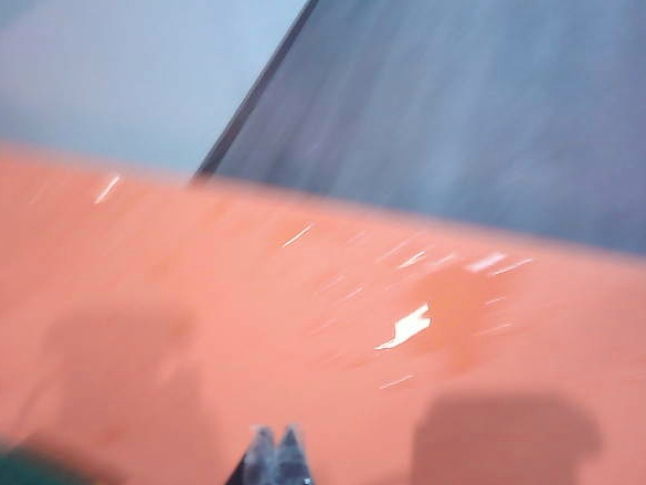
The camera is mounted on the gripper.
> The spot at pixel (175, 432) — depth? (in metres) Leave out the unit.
0.293
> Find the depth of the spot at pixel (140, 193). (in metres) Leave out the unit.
0.416
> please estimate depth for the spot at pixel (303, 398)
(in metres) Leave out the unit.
0.300
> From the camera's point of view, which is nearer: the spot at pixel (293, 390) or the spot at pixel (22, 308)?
spot at pixel (293, 390)
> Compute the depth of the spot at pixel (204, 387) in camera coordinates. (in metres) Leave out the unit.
0.309
